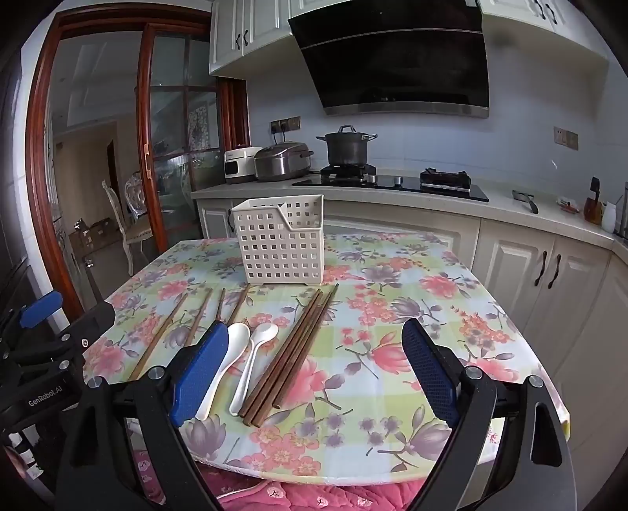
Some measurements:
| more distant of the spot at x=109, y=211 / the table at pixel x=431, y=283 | The spot at x=109, y=211. |
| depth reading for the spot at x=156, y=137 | 117 cm. |
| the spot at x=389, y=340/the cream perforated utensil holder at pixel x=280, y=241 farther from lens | The cream perforated utensil holder at pixel x=280, y=241. |
